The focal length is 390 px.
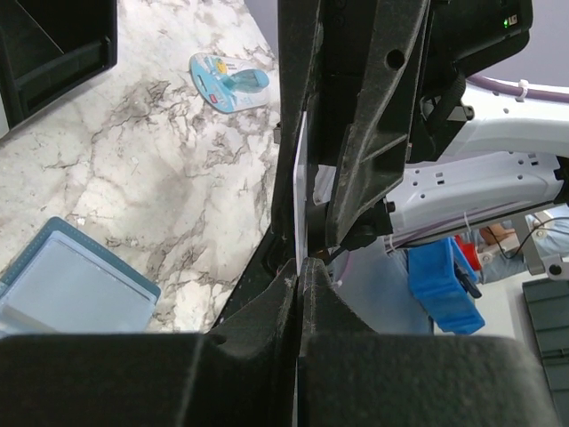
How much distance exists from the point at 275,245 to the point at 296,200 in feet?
1.144

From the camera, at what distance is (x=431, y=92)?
0.278 metres

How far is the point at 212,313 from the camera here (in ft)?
1.272

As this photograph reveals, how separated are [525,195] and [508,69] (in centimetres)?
31.6

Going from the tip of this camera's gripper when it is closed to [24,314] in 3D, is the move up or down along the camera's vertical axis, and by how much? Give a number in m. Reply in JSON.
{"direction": "down", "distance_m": 0.042}

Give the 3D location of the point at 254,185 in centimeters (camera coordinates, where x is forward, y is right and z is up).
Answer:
(51.2, -3.7, 3.6)

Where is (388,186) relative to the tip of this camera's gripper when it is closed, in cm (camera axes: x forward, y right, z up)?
(4.4, 4.6, 3.4)

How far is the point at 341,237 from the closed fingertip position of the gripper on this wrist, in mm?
20

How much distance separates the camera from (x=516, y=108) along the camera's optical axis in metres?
0.314

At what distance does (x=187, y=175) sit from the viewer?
41.9cm

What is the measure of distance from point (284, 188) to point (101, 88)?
0.937ft

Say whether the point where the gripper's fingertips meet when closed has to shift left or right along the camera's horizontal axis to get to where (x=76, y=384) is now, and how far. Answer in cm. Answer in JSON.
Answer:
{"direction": "left", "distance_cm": 2.4}

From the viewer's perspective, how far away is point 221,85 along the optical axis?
517mm

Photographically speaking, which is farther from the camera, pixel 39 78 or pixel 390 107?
pixel 39 78

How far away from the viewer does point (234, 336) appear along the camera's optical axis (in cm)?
7.5

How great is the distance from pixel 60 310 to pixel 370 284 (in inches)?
21.70

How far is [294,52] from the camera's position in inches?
6.58

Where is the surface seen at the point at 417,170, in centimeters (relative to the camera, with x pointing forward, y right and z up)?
(45.2, 16.0, 5.2)

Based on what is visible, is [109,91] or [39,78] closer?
[39,78]

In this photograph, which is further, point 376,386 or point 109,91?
point 109,91

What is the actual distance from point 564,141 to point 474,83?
4.21 inches

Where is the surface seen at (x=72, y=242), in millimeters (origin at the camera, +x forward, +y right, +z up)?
(289, -151, -21)

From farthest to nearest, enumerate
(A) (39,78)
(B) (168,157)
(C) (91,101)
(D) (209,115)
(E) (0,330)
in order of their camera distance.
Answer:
1. (D) (209,115)
2. (B) (168,157)
3. (C) (91,101)
4. (A) (39,78)
5. (E) (0,330)

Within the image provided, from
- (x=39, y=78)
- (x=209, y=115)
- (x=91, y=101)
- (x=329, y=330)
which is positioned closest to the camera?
(x=329, y=330)

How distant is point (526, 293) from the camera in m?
2.390

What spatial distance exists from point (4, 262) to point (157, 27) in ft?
1.021

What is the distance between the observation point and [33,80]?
26.5 centimetres
